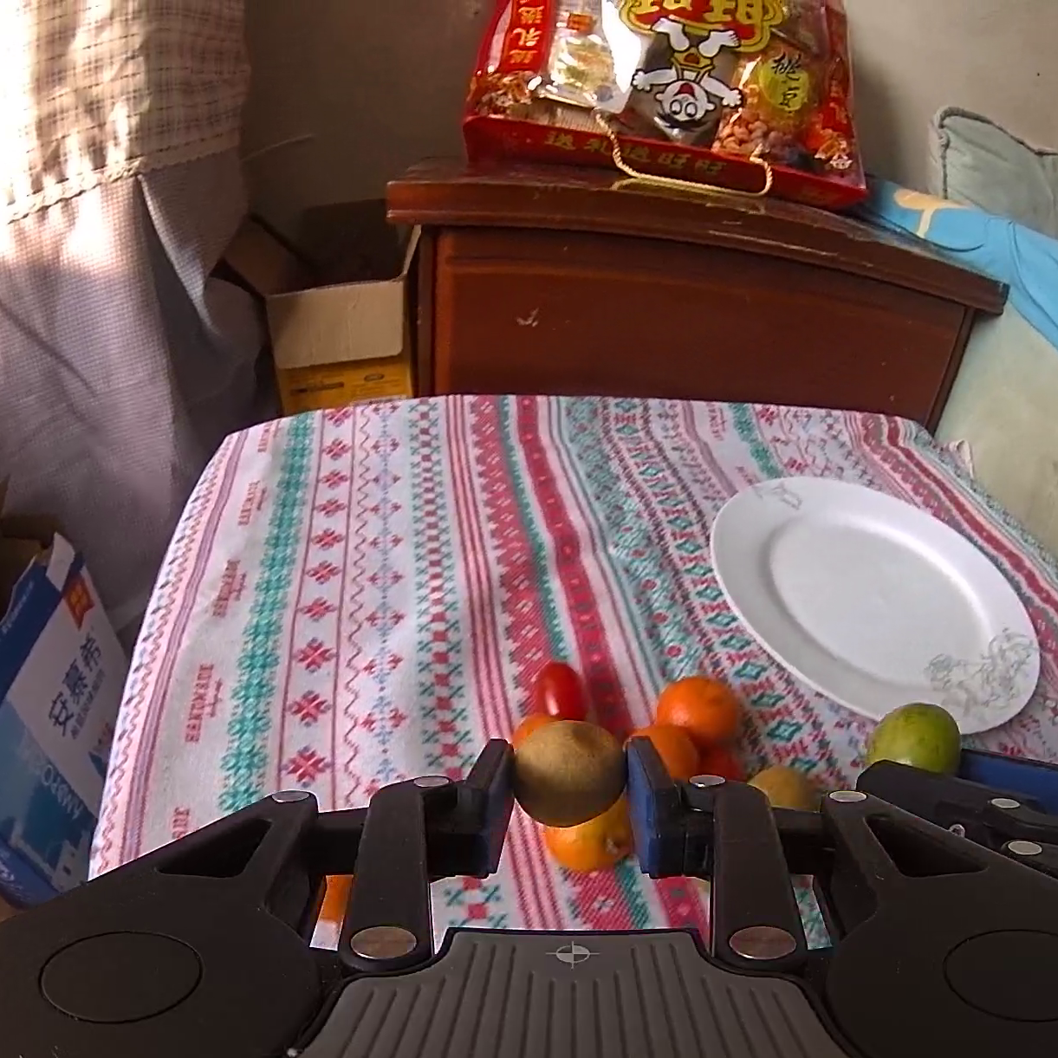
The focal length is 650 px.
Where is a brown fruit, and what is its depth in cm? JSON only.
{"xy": [571, 764], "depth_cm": 13.5}
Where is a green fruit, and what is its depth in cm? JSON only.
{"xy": [918, 733], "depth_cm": 16.2}
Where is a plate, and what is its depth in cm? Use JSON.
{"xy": [860, 592], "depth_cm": 33.5}
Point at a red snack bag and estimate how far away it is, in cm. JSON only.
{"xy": [705, 92], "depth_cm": 45.4}
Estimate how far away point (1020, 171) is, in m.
0.533
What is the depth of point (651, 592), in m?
0.321
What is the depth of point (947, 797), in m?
0.131
